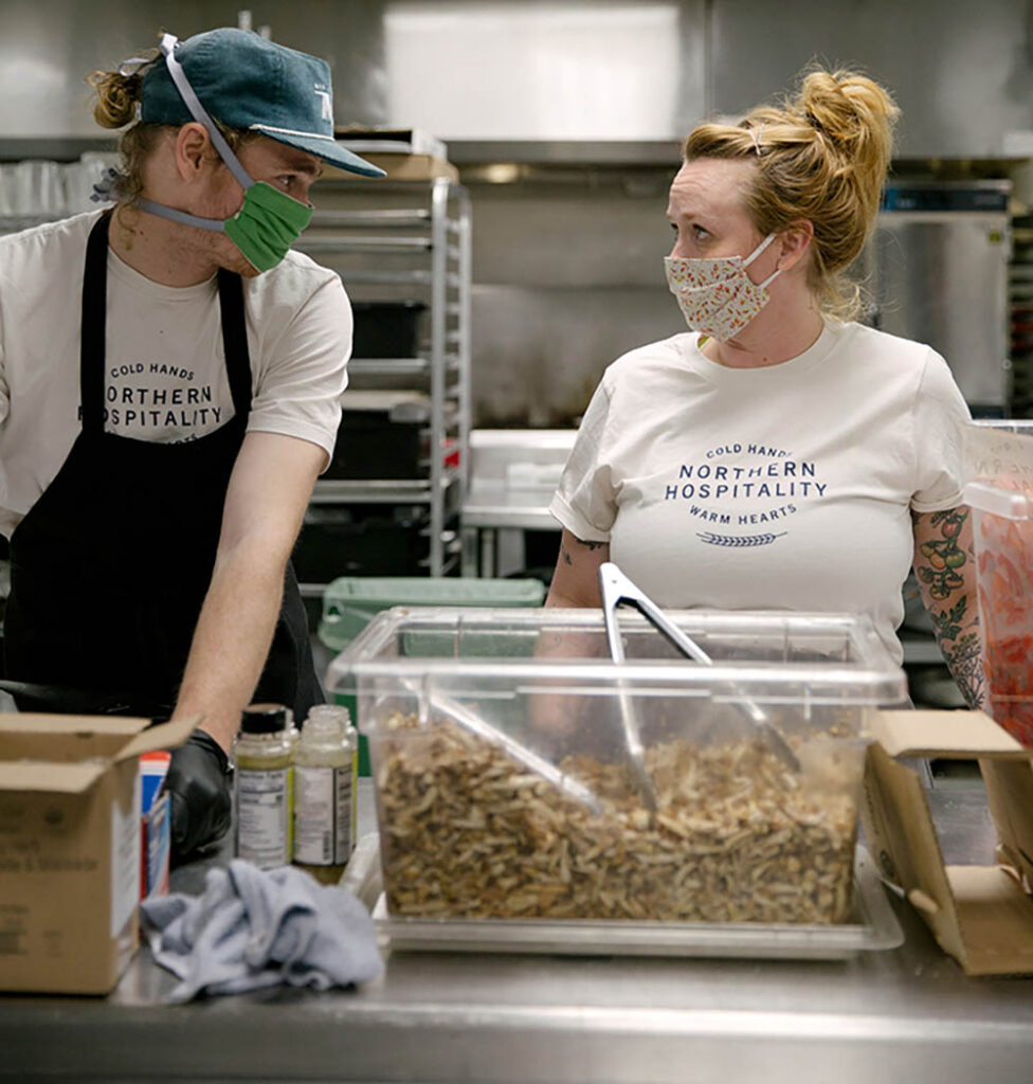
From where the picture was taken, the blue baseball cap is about 2.14 m away.
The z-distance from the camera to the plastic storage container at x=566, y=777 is 1.50 m.
